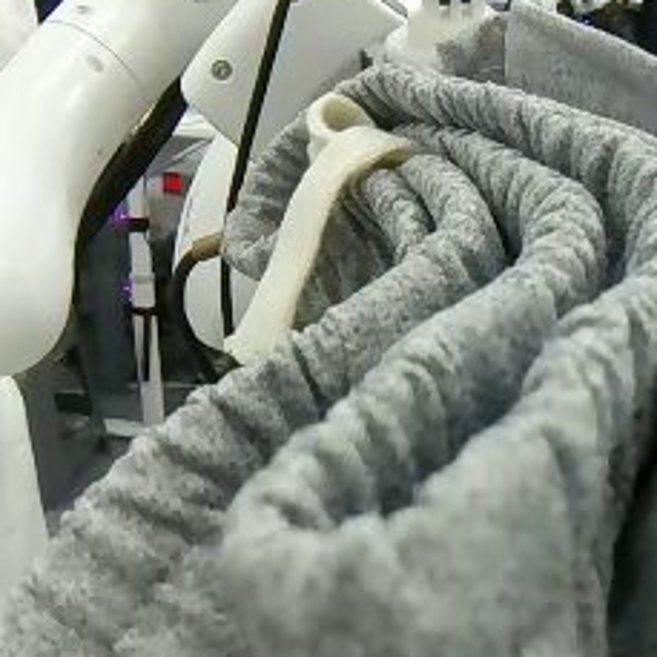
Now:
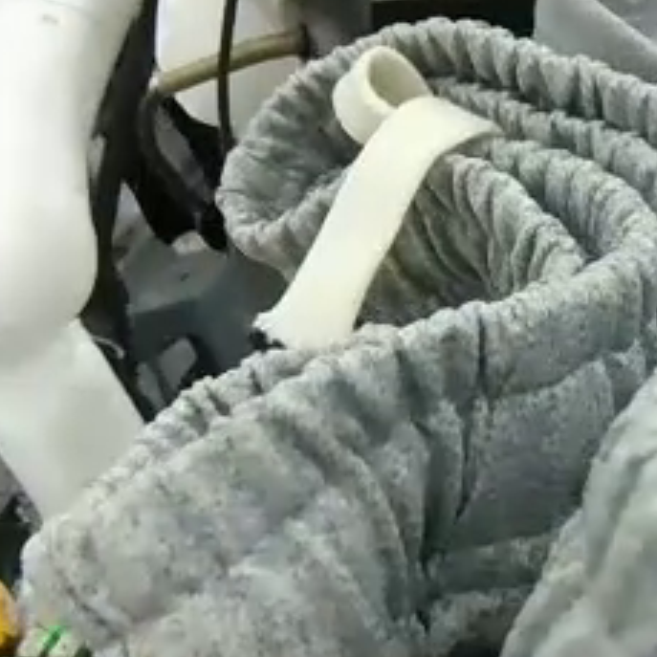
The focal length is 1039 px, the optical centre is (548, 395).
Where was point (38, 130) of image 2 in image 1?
[54, 172]
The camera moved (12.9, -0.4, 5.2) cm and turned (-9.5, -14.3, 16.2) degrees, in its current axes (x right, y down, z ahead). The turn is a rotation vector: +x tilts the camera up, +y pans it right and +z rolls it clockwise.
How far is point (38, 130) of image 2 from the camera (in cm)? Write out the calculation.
Same point in image 1: (54, 172)
Lens distortion: too large to triangulate
Depth by eye ≈ 62.9 cm
